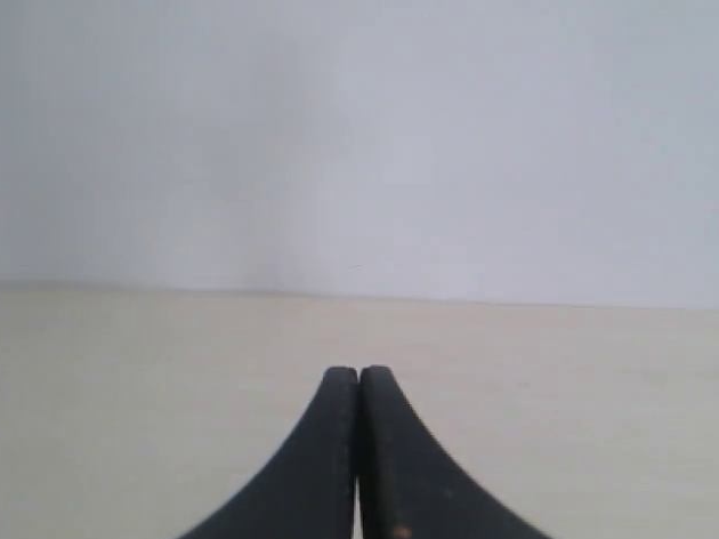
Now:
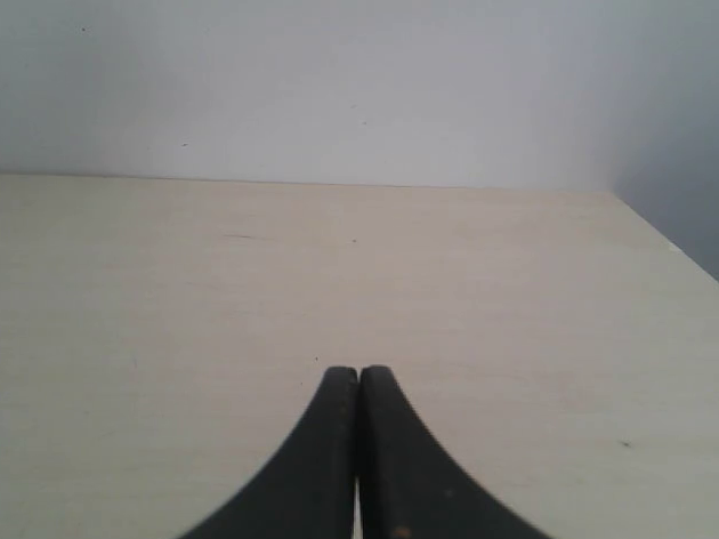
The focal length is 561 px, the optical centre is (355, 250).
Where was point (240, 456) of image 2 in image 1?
out of view
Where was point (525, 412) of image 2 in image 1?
out of view
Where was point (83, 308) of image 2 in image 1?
hidden
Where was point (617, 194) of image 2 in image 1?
out of view
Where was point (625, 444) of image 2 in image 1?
out of view
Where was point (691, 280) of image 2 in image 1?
out of view
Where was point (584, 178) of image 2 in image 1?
out of view
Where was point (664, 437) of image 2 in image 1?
out of view
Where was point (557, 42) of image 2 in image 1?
out of view
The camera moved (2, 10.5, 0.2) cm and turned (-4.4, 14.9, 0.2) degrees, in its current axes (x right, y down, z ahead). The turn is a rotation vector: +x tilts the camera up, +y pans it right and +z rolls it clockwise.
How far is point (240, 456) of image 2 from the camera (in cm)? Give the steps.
In image 1: out of view, so can't triangulate
Estimated depth ≈ 34.4 cm
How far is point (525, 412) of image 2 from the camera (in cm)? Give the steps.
In image 1: out of view, so can't triangulate
Estimated depth ≈ 39.7 cm
